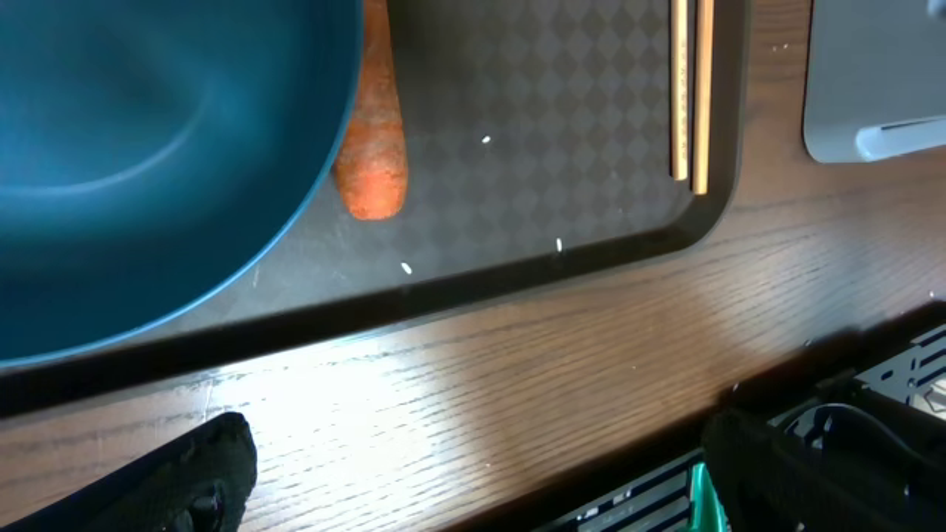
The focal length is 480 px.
- In image terms, is the large dark blue bowl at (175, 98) left of the end effector? Answer yes or no.
- Yes.
- Do you know how far the fingertips are from the carrot? Give it in centimeters.
- 11.5 cm.
- vertical offset of the large dark blue bowl from the tool axis in the gripper frame? Give it in centimeters.
- Up: 5.2 cm.
- After going 20 cm forward, am I still short of the large dark blue bowl? Answer yes or no.
- No.
